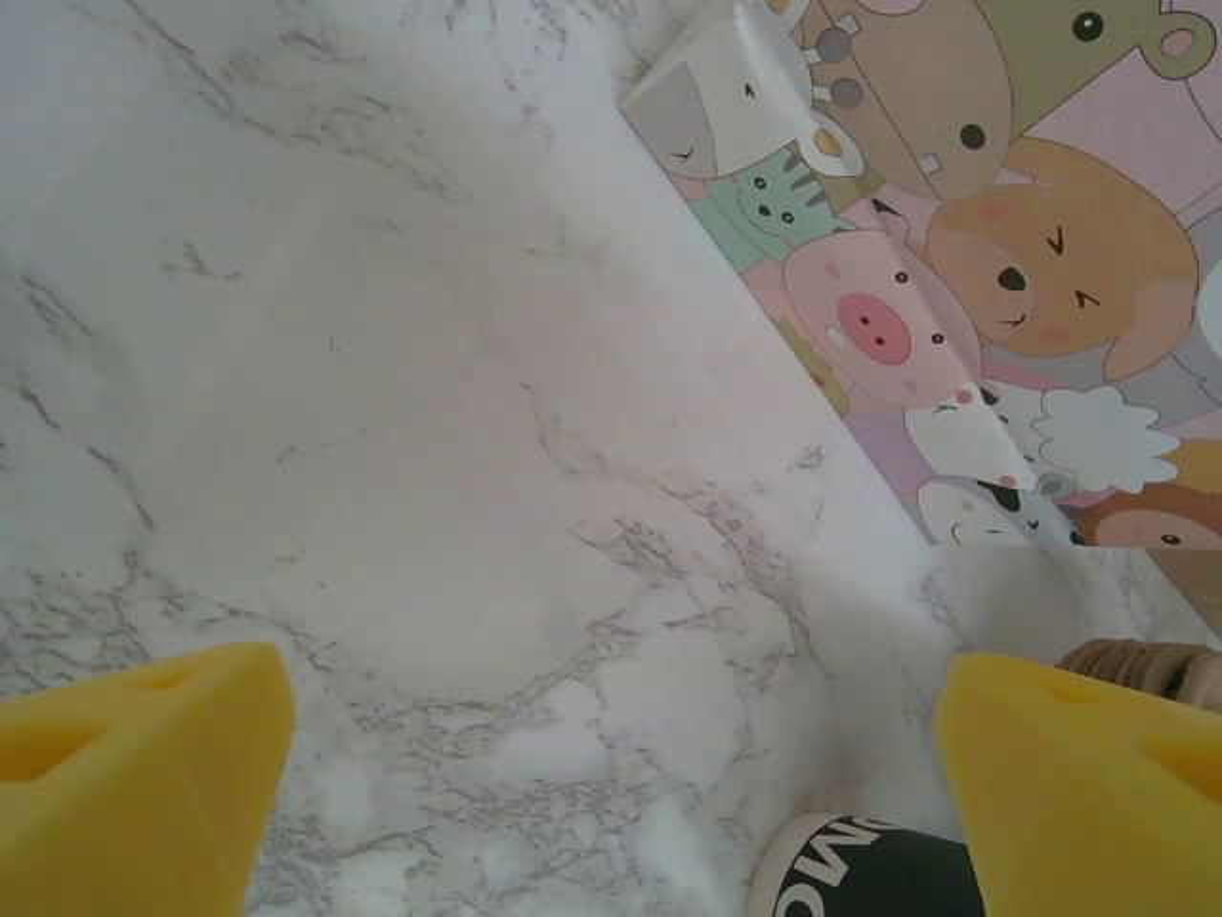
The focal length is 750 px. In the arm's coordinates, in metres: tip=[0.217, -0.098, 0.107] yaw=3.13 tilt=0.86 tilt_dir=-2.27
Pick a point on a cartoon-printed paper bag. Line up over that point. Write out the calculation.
Cartoon-printed paper bag: at (961, 195)
Where the gripper would land: (368, 618)
Offset right in the image ~ 0.114 m
Offset up in the image ~ 0.104 m
Image right, in the arm's axes = (cos(yaw), sin(yaw)) = (cos(3.13), sin(3.13)) = (-1.000, 0.012)
Image up, in the arm's axes = (-sin(yaw), cos(yaw)) = (-0.012, -1.000)
Move = offset right * image right + offset up * image up = 0.114 * (-1.000, 0.012) + 0.104 * (-0.012, -1.000) = (-0.115, -0.103) m
Target = tip + move = (0.217, -0.098) + (-0.115, -0.103) = (0.102, -0.201) m
Length of the move = sqrt((-0.115)**2 + (-0.103)**2) = 0.154 m
Lined up before the move (within 0.02 m)? 0.154 >= 0.02, so no
